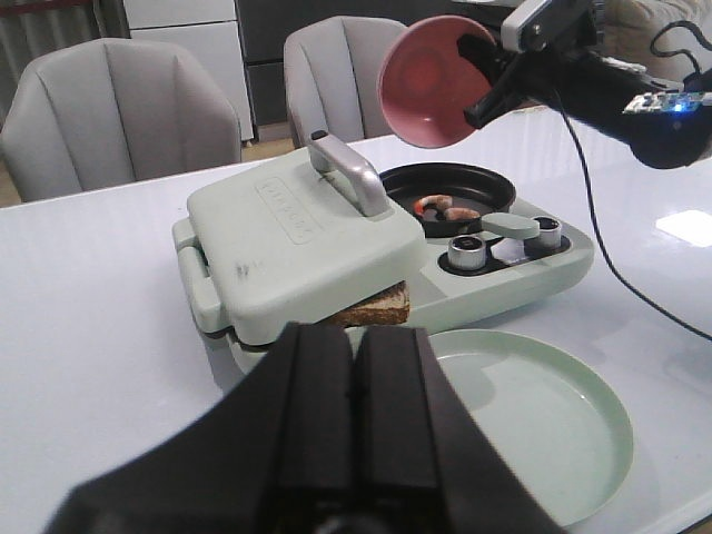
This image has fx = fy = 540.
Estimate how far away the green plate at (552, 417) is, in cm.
40.9
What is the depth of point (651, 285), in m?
0.55
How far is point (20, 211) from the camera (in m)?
0.81
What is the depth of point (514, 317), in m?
0.52
